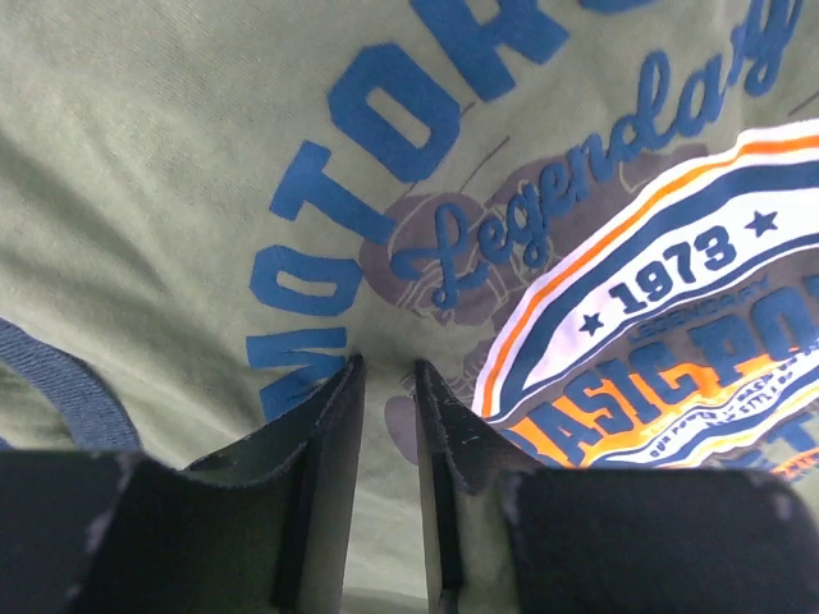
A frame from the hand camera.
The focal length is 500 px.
teleop check: sideways distance from claw to the cloth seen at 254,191?
(A) left by 1.0 inches
(B) right by 1.0 inches
A
Would the gripper have to move left or right to meet the navy-edged strap seen at 97,422?
(A) right
(B) left
B
Find the depth of the cloth.
(A) 4.2 inches
(B) 8.4 inches
A
